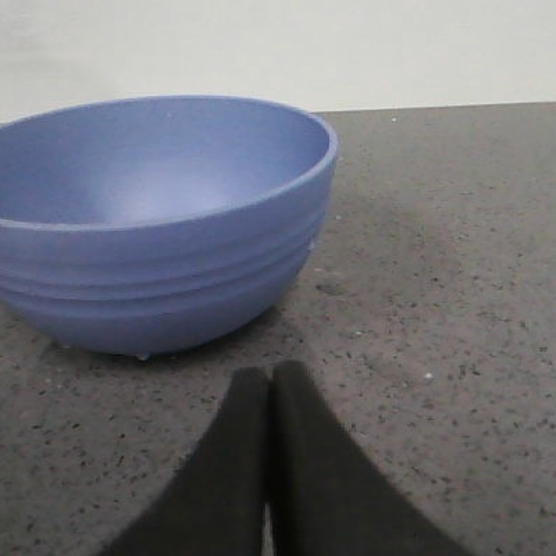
**Looking at the image, is the light blue bowl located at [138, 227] situated on the gripper's left or right?**
left

**Where along the depth axis is the light blue bowl, counting from the camera? Report lengths in inches.**
7.5

